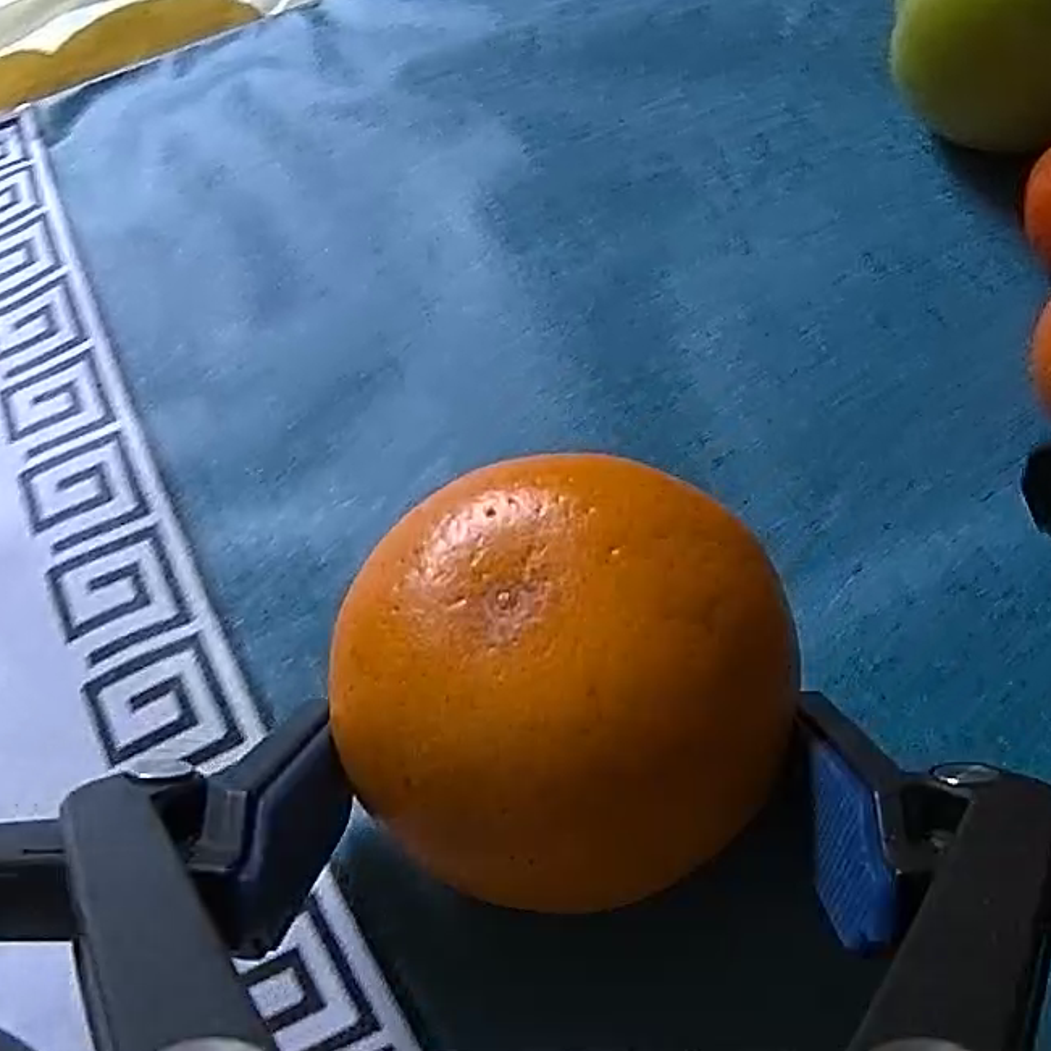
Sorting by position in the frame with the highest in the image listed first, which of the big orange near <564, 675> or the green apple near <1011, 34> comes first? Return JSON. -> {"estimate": "the green apple"}
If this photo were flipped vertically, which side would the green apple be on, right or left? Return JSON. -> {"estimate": "right"}
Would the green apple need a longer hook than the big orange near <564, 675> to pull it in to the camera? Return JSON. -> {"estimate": "yes"}
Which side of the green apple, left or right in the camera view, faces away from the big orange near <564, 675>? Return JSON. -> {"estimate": "right"}
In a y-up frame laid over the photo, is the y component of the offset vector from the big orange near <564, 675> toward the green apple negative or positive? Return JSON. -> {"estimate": "positive"}
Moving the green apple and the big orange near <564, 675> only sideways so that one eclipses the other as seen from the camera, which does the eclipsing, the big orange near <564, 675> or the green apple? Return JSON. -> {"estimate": "the big orange"}
